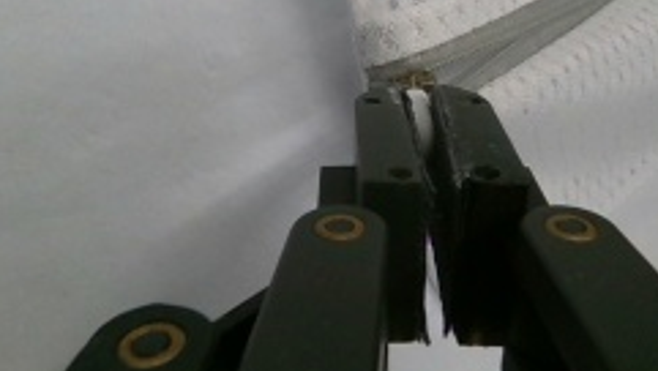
Please compute the straight-line distance between the zipper near 574,6 and point 637,15. Report lengths in mm. Answer in JSON. Answer: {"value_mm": 29}
How much distance lies between point 309,279 and point 550,135, point to point? Report lengths in mm. Answer in JSON. Answer: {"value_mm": 128}
What distance separates point 547,304 from point 17,162? Report lengths in mm. Answer in JSON. Answer: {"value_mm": 88}
ok so the zipper near 574,6 and point 547,304, which one is further away from the camera in this shot
Answer in JSON. Answer: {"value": "zipper near 574,6"}
